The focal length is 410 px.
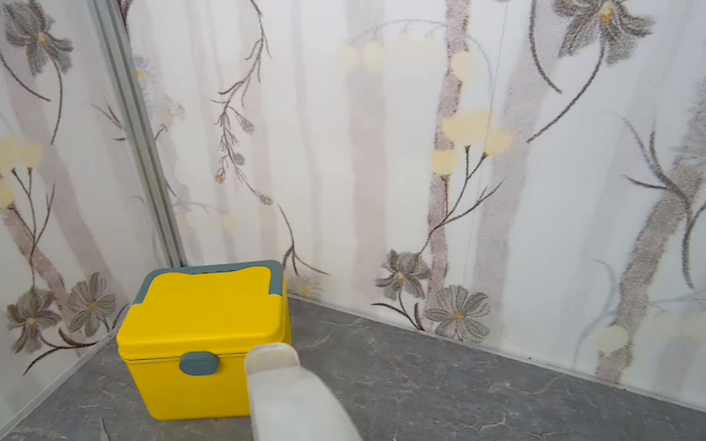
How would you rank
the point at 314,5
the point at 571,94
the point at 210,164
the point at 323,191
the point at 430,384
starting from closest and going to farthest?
the point at 571,94 → the point at 314,5 → the point at 430,384 → the point at 323,191 → the point at 210,164

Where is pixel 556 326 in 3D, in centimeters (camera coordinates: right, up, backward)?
(29.3, -14.9, -65.0)

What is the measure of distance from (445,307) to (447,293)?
0.025m

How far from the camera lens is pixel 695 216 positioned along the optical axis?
0.541 metres

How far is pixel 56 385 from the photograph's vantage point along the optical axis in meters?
0.630

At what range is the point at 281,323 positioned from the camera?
0.513m

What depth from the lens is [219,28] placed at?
62.8 centimetres

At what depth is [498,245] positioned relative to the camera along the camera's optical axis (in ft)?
2.076

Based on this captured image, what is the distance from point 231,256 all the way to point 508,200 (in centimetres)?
51.9

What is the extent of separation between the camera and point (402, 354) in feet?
2.173

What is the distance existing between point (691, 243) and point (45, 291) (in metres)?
0.903

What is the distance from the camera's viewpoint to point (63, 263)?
0.637 metres

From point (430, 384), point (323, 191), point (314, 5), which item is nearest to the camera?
point (314, 5)

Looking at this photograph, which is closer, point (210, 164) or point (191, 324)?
point (191, 324)

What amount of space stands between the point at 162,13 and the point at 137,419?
0.585 meters

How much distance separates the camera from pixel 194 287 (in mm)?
559

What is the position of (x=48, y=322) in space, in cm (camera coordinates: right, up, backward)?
(-51.1, -15.9, -61.9)

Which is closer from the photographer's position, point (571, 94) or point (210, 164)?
point (571, 94)

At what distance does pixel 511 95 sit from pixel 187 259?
0.683 m

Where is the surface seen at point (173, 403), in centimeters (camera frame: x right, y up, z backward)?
(-24.7, -23.5, -52.3)

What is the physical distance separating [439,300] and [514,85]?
0.317 meters

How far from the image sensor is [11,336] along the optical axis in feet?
1.852

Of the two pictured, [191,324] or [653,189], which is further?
[653,189]
